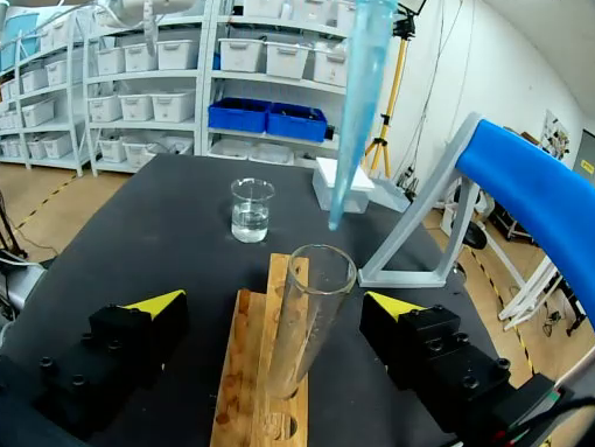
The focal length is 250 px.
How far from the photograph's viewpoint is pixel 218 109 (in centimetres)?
150.1

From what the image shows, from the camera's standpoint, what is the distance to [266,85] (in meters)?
1.924

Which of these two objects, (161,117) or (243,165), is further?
(161,117)

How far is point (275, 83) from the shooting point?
6.294 feet

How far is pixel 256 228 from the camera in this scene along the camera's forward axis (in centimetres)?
36.6

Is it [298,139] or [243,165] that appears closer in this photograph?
[243,165]

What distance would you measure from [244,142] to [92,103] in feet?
4.788

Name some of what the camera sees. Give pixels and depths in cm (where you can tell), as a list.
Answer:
- clear test tube [307,321]
- wooden rack [254,414]: 12.3 cm

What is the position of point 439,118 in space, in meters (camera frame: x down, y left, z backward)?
(-1.069, -1.525, -2.119)

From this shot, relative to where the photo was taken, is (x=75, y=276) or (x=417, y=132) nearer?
(x=75, y=276)

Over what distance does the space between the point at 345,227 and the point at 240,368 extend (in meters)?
0.327

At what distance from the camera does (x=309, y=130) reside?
162.6 cm

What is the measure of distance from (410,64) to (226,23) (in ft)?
5.482

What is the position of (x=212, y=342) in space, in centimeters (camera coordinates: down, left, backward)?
(13.2, 9.0, -23.7)

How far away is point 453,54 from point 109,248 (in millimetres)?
2963

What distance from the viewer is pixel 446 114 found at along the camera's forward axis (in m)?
2.095

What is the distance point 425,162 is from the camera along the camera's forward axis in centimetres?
241.1

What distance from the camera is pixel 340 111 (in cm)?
208.3
